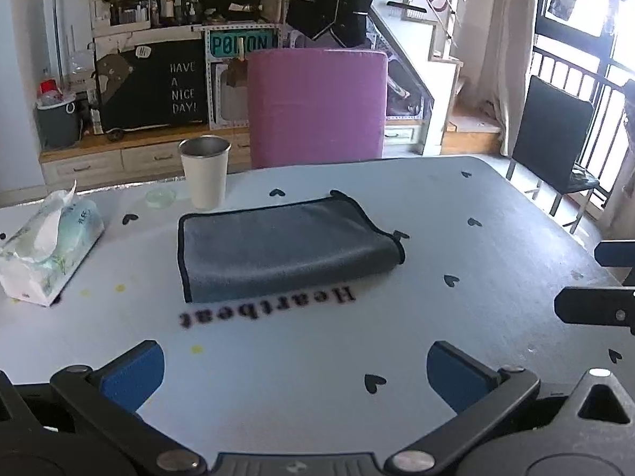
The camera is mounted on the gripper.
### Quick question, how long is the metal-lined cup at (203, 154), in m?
0.119 metres

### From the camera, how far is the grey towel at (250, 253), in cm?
54.8 centimetres

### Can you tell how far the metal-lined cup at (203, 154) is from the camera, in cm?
62.9 centimetres

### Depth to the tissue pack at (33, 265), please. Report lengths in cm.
42.7 centimetres

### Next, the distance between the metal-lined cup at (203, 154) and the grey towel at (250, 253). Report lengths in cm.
20.1 centimetres

